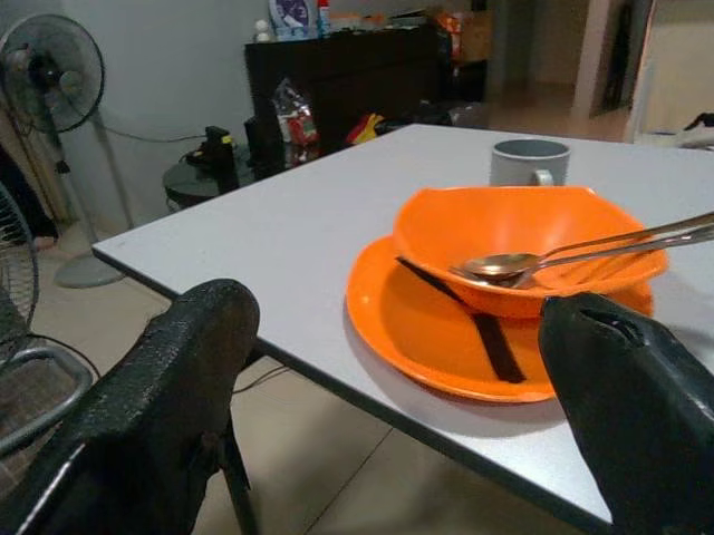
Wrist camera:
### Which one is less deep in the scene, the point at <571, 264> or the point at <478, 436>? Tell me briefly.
The point at <478, 436>, by the look of it.

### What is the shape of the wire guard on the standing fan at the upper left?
Round

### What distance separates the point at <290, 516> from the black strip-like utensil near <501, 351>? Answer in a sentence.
It's about 79.0 cm.

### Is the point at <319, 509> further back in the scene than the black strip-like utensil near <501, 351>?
yes

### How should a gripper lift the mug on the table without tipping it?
Grip it firmly and keep it upright

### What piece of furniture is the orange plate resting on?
A white-topped table

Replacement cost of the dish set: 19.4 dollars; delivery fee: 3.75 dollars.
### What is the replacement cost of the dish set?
19.4 dollars

